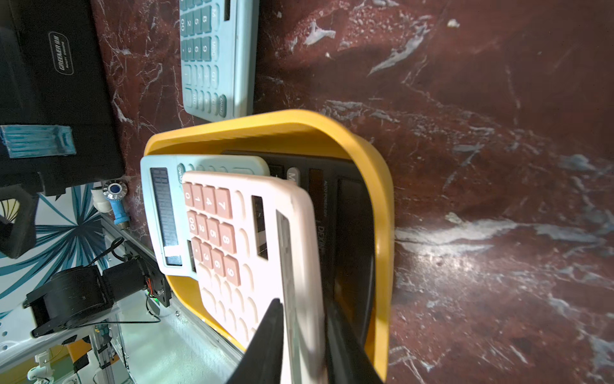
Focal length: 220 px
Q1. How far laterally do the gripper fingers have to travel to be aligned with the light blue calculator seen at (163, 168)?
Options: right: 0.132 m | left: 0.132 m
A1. left: 0.132 m

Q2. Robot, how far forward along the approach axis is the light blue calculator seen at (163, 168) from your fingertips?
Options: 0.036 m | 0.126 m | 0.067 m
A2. 0.126 m

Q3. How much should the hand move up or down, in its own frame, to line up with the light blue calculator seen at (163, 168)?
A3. Up: 0.013 m

